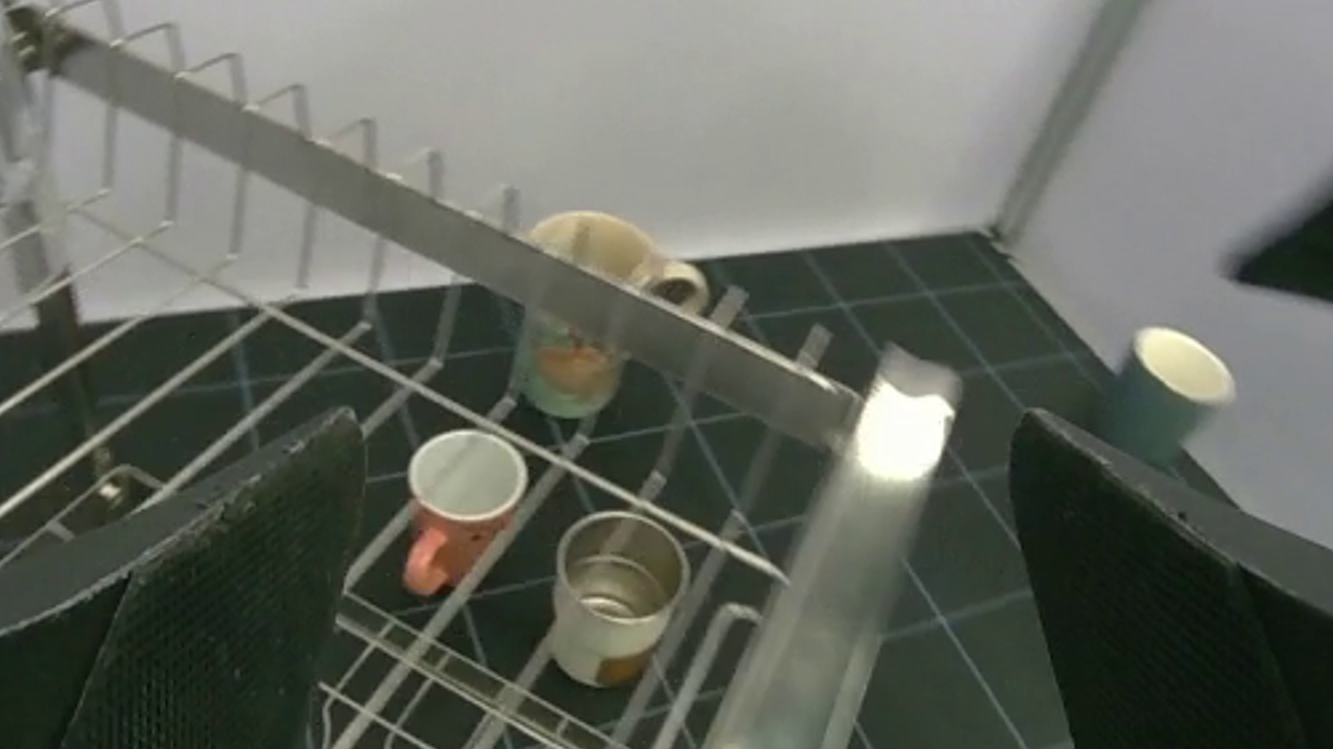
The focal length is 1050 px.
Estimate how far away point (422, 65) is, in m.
0.765
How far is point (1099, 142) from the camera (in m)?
1.097
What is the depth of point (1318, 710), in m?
0.076
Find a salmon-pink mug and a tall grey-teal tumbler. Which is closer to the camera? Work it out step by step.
Salmon-pink mug: pixel (467, 470), depth ≈ 64.0 cm
Tall grey-teal tumbler: pixel (1171, 382), depth ≈ 84.6 cm
Comparison: 64.0 < 84.6
Closer: salmon-pink mug
